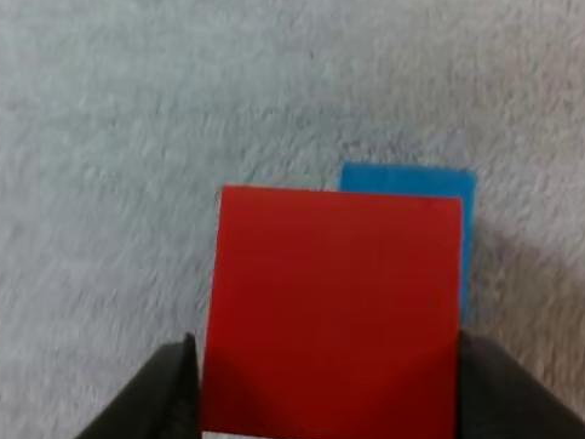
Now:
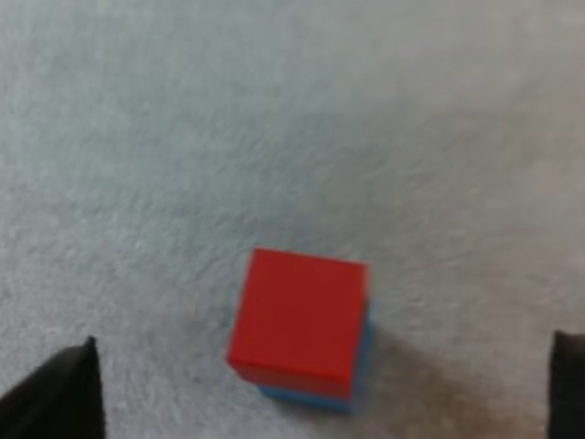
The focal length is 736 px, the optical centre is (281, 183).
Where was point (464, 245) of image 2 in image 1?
[577, 110]
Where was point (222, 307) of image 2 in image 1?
hidden
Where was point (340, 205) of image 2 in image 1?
[412, 79]
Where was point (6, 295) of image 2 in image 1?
[19, 230]
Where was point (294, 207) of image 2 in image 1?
[354, 89]
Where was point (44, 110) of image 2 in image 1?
[39, 10]
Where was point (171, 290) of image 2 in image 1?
[214, 204]
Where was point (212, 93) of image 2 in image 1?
out of view
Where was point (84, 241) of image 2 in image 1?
[103, 158]
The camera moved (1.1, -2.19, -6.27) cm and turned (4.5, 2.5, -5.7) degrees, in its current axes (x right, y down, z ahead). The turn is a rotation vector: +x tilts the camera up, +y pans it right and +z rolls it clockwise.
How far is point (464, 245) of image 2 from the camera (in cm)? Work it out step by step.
Match in image 1: (577, 110)
Lens distortion: small
Without the rotation = (577, 110) rotated by (-4.5, -2.5, 5.7) degrees = (542, 196)
Disparity in x = 542 − 464 = 78 px
Pixels from centre = 542 − 281 = 261 px
Depth = (focal length × move right − pixels from centre × move ahead) ÷ disparity = (736 × 1.1 − 261 × (-6.27)) ÷ 78 = (809.6 − (-1636.47)) ÷ 78 = 2446.07 ÷ 78 = 31.4 cm
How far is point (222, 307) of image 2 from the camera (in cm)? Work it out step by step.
Match in image 1: hidden, so can't triangulate
Estimated depth ≈ 32.2 cm
